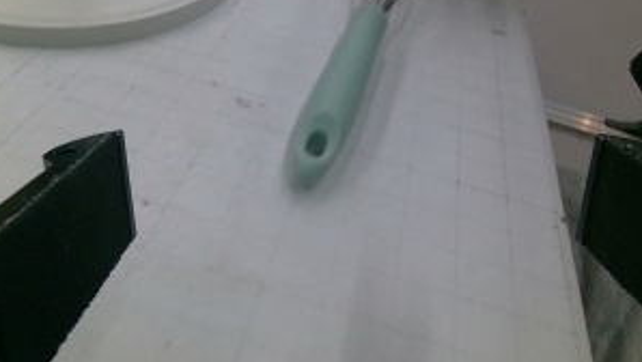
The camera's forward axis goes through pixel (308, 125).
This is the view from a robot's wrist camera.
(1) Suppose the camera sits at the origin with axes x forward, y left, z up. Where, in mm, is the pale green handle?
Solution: [210, -9, 4]
